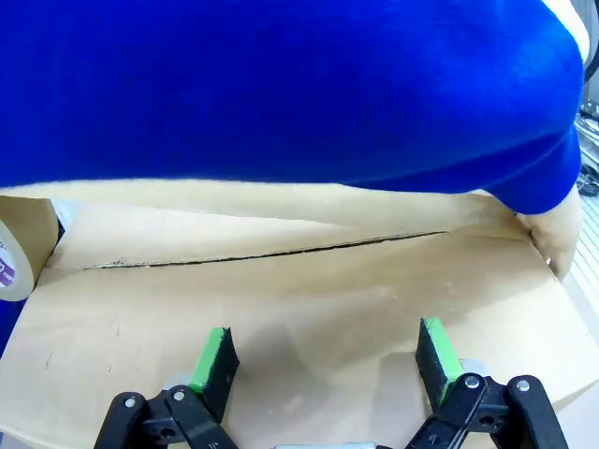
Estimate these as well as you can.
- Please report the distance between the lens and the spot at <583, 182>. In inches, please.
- Approximately 24.1 inches.
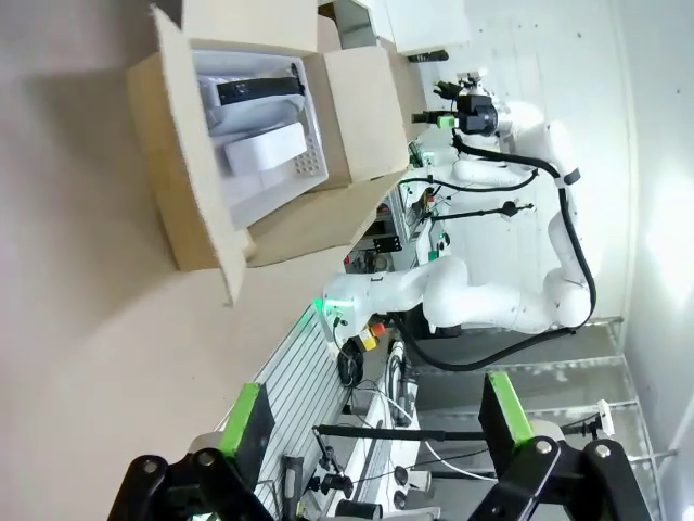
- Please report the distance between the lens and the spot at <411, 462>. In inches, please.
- Approximately 56.6 inches.
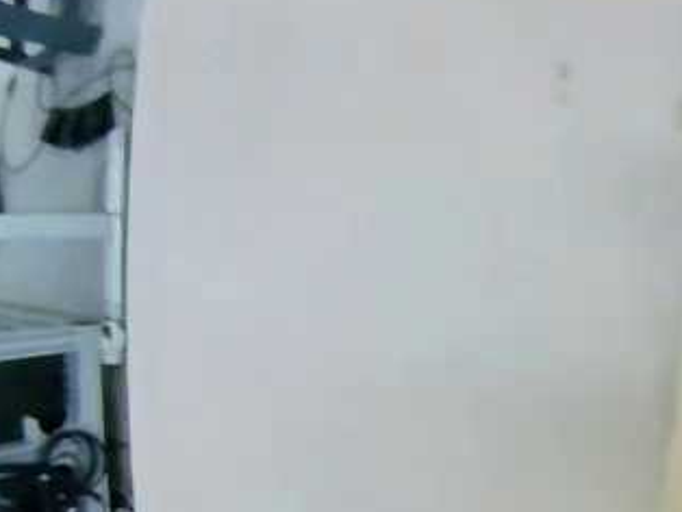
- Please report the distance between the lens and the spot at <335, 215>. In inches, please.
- Approximately 16.5 inches.
